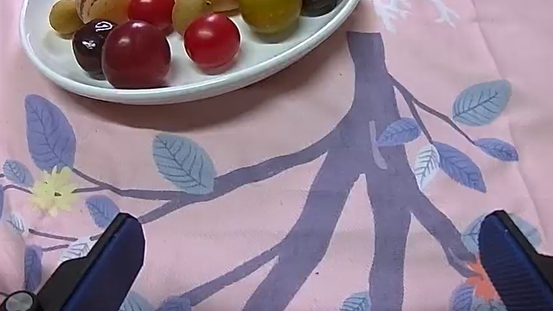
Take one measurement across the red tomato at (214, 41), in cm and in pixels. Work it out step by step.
Actual span: about 3.2 cm
Endpoints: (192, 59), (236, 25)
Span in pixels = sqrt((236 - 192)^2 + (59 - 25)^2) = 56 px
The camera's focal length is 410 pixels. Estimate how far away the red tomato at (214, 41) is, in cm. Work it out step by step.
Depth = focal length * actual span / span in pixels = 410 * 3.2 / 56 = 23.4 cm
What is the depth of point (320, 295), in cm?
16.1
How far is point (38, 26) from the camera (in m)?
0.237
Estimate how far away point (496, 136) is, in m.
0.218
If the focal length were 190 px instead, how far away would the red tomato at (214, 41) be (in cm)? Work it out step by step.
Depth = focal length * actual span / span in pixels = 190 * 3.2 / 56 = 10.9 cm
